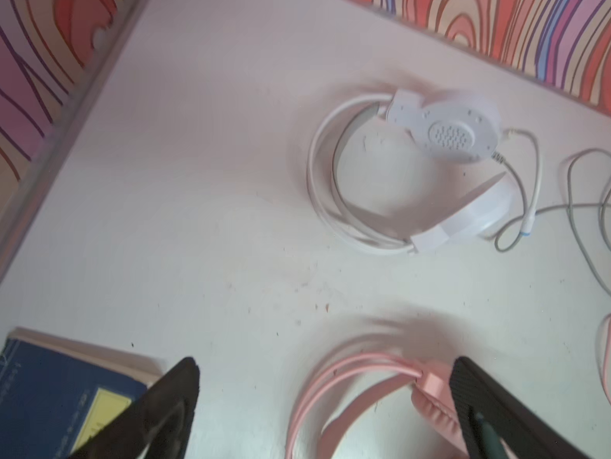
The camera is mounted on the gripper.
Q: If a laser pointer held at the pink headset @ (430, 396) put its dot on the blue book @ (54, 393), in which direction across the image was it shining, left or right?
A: left
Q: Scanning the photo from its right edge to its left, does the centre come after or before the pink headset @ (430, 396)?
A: after
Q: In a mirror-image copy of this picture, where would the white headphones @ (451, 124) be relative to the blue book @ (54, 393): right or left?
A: left
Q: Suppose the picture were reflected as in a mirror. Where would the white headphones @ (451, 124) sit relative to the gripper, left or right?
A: left
